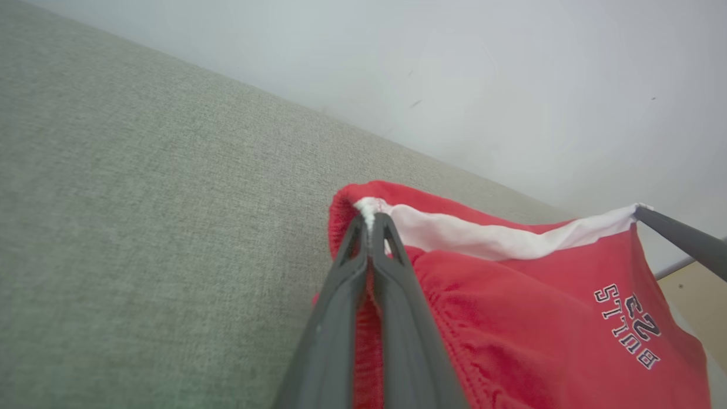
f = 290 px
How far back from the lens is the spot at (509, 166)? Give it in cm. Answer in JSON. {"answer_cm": 56}
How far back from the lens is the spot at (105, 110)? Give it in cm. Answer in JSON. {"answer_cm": 14}
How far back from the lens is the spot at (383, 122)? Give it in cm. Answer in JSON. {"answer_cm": 47}
